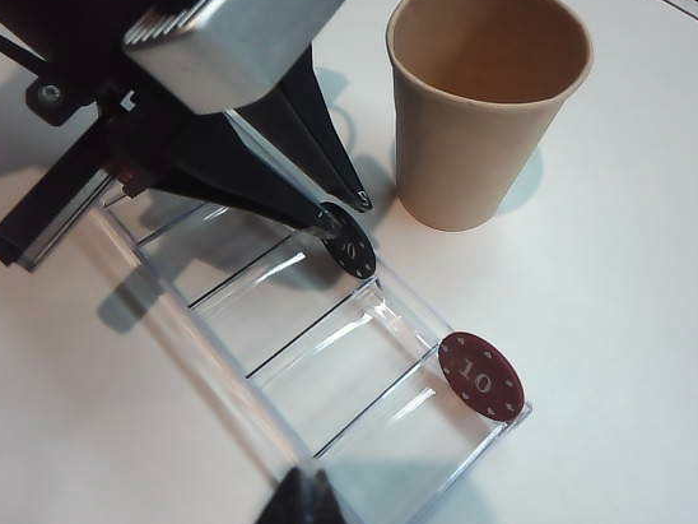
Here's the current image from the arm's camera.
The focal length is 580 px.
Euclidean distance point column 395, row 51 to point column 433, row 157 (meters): 0.043
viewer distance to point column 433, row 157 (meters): 0.231
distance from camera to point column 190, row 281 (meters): 0.263
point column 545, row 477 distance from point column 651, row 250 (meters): 0.123
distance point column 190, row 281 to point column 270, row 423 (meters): 0.075
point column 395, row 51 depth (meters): 0.219
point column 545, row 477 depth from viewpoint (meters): 0.225
